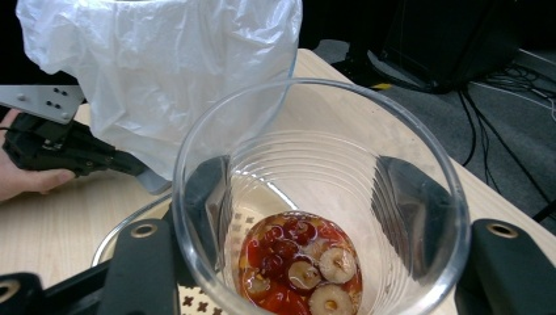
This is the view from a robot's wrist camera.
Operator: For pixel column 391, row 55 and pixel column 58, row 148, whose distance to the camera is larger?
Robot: pixel column 391, row 55
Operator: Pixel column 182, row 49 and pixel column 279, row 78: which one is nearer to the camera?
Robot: pixel column 182, row 49
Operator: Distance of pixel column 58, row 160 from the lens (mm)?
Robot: 310 millimetres
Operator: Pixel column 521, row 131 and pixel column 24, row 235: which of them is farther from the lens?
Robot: pixel column 521, row 131
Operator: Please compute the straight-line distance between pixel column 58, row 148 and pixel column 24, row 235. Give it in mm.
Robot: 121 millimetres
